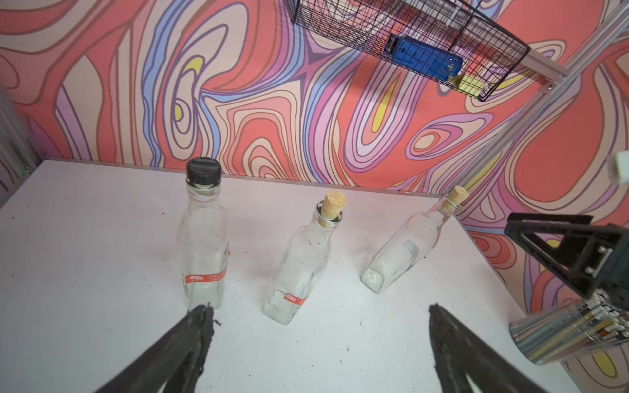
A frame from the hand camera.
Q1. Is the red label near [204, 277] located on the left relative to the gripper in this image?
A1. yes

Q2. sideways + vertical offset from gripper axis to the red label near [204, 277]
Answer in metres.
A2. left 0.141 m, down 0.128 m

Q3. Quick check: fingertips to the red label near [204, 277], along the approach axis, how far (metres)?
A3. 0.142 m

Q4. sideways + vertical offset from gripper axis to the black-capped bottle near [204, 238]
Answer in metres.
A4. left 0.121 m, down 0.061 m

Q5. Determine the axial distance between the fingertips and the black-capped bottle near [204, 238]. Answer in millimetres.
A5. 130 mm

